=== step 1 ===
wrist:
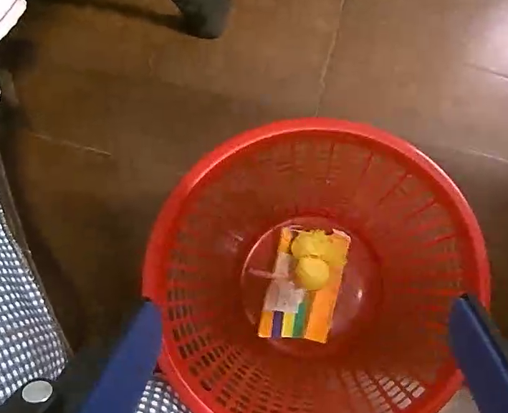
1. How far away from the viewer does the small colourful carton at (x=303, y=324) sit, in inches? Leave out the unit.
15.5
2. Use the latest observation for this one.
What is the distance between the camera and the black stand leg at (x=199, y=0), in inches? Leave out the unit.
16.1
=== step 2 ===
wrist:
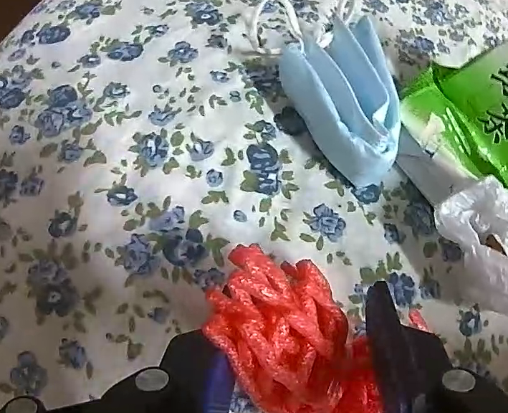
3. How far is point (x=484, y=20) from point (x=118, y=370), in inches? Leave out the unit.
12.2
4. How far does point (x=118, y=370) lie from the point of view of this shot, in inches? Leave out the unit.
5.4
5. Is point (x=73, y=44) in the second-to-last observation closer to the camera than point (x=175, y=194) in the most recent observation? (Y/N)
N
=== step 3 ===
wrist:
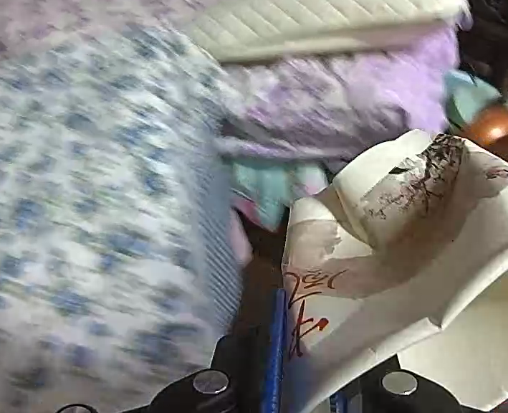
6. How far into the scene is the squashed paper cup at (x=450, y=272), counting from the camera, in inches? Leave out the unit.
3.2
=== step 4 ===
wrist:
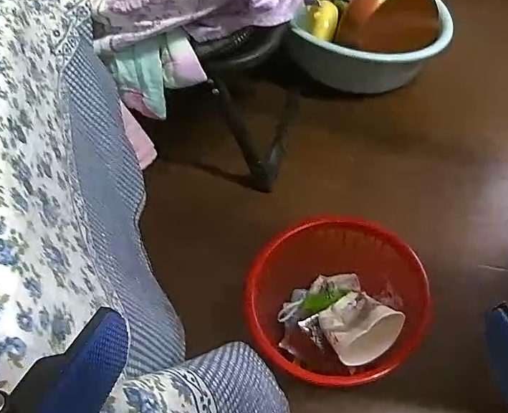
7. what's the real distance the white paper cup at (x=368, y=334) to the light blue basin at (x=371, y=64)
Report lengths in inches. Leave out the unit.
20.5
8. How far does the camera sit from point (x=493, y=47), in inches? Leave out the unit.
38.5
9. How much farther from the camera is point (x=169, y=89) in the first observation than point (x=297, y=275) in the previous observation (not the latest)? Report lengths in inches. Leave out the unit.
13.6
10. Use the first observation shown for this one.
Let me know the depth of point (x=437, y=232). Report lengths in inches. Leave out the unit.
10.9
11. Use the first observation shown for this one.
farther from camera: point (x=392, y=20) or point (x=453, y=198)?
point (x=392, y=20)
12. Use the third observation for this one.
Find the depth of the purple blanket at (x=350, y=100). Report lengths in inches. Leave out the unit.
17.3
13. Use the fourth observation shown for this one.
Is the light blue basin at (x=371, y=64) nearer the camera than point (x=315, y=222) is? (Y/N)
N
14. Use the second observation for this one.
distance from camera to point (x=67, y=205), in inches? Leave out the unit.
6.4
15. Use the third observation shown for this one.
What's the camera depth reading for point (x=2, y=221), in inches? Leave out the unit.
10.4
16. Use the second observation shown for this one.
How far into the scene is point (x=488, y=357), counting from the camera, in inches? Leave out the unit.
6.1
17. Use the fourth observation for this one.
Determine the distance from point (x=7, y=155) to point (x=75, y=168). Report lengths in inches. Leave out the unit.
6.2
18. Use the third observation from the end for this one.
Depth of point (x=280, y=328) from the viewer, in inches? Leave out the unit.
4.5
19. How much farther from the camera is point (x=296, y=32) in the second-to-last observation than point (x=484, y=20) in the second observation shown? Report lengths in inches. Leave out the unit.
8.7
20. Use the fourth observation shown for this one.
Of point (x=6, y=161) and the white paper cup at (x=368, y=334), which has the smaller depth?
point (x=6, y=161)
